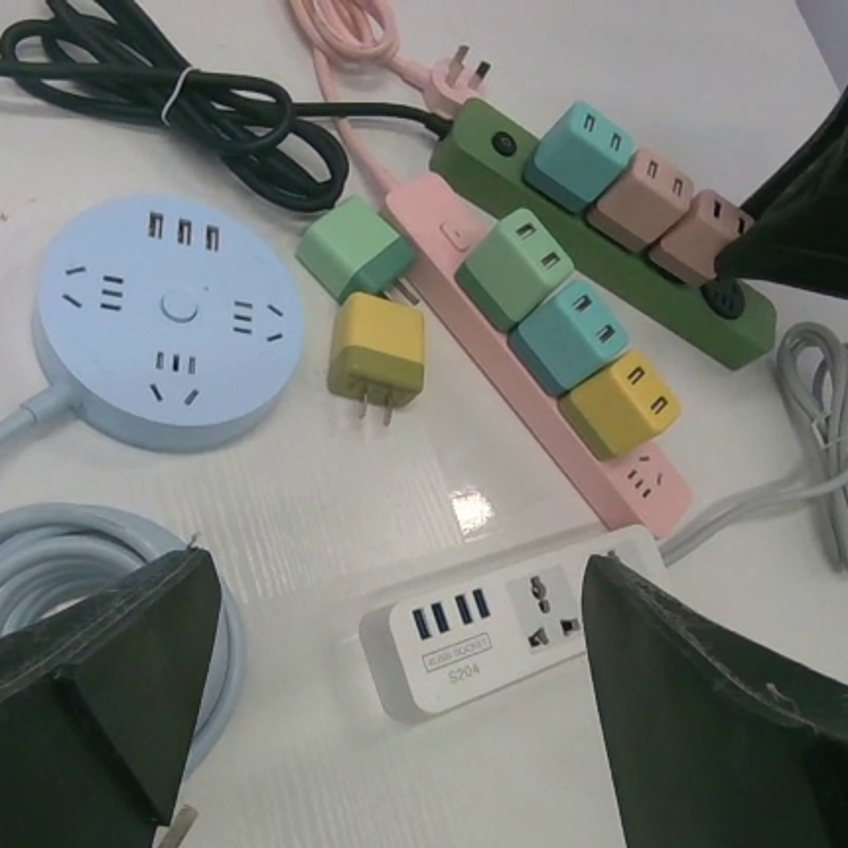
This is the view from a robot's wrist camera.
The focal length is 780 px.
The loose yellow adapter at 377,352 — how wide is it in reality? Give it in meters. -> 0.045
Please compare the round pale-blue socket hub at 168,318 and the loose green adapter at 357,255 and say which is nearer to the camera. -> round pale-blue socket hub
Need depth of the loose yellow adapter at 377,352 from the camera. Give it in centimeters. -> 35.6
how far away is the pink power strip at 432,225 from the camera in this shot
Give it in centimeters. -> 39.8
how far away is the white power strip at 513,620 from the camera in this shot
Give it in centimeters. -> 34.3
